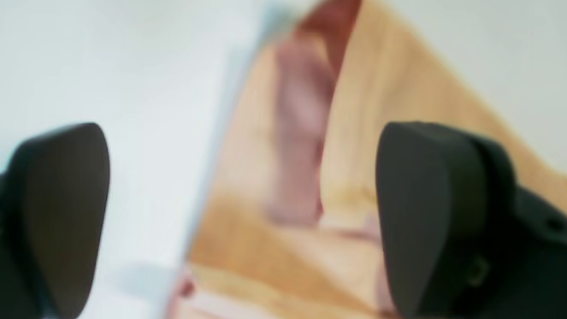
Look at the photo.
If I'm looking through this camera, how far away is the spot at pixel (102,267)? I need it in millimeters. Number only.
170
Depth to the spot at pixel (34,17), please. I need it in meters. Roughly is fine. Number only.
0.18
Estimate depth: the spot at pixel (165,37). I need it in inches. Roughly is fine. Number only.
8
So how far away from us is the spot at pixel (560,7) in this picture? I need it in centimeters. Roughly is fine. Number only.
28
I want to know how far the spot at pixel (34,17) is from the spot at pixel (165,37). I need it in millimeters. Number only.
52
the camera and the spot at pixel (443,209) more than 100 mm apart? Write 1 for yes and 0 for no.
0
